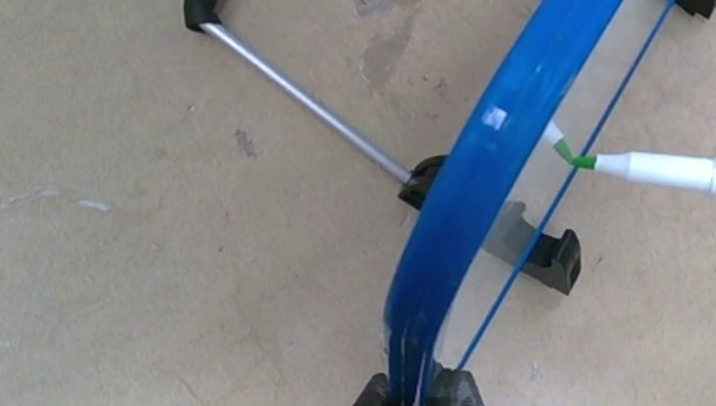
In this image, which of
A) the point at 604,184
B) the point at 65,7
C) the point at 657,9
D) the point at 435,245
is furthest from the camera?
the point at 657,9

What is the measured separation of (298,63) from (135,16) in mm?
57

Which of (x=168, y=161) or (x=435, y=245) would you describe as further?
(x=168, y=161)

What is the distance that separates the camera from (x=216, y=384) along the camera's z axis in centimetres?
25.7

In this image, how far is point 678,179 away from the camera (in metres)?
0.18

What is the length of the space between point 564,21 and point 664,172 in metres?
0.10

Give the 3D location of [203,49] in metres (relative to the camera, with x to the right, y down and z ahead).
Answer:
(-0.053, -0.053, 0.281)

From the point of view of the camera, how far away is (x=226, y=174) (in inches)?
10.76

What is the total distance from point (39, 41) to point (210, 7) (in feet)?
0.19

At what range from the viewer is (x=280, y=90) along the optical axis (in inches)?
11.18

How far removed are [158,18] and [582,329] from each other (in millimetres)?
195

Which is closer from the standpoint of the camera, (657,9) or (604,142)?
(604,142)

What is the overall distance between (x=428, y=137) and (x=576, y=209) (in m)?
0.07

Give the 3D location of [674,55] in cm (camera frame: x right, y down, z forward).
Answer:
(14.3, -6.7, 32.7)

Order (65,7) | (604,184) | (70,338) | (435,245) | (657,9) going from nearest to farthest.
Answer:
(435,245)
(70,338)
(65,7)
(604,184)
(657,9)

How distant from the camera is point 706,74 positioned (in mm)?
329

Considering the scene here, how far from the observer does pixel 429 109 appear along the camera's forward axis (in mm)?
295

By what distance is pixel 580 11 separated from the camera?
0.309ft

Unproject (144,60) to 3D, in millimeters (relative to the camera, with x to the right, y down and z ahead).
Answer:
(-72, -48, 276)

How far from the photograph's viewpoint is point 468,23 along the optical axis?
0.31 metres

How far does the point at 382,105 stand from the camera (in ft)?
0.95

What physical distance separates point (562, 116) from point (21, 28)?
19.9cm

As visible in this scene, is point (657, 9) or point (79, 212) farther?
point (657, 9)
